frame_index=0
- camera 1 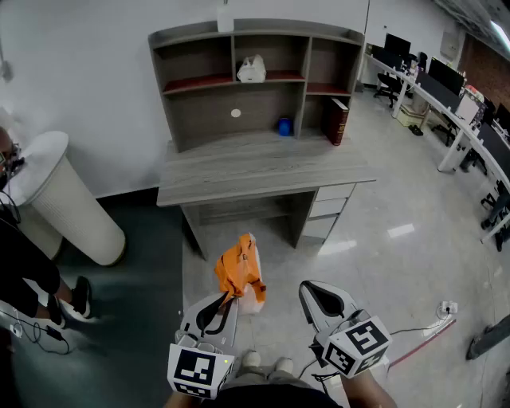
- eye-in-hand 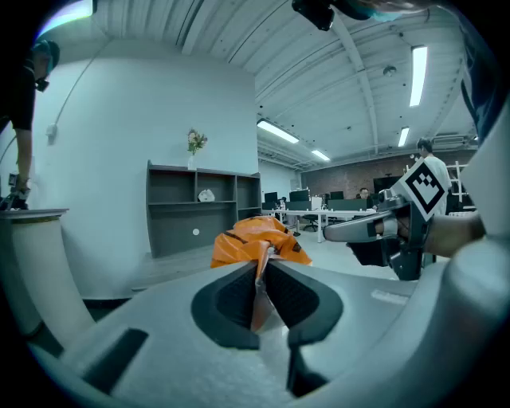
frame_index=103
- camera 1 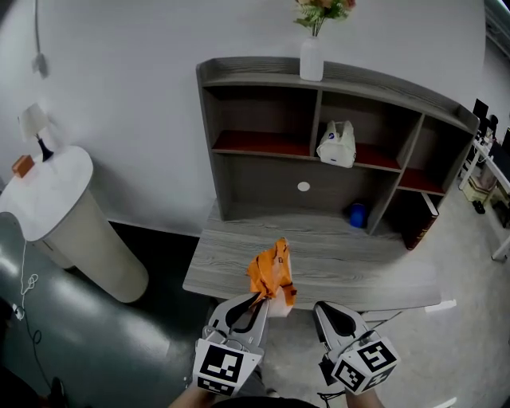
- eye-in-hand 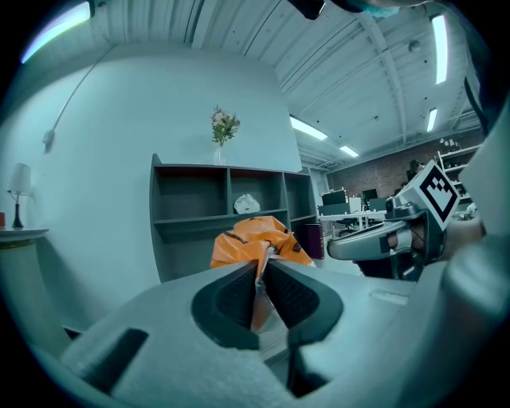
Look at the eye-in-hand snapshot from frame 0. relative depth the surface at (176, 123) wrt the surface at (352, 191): -362 cm
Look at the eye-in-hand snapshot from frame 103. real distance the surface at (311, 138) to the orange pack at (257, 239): 382 cm
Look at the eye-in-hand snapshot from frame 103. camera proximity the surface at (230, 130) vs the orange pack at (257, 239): The orange pack at (257, 239)
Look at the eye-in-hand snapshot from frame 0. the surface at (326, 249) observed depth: 211 cm
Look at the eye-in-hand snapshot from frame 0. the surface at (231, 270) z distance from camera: 8 cm
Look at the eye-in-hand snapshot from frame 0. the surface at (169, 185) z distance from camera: 76 cm
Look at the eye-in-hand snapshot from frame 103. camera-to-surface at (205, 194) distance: 58 cm
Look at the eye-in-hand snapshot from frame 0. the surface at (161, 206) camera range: 71 cm
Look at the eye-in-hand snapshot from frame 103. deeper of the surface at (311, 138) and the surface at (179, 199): The surface at (311, 138)
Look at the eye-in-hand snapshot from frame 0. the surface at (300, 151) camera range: 418 cm
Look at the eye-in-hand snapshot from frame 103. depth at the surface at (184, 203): 53 cm
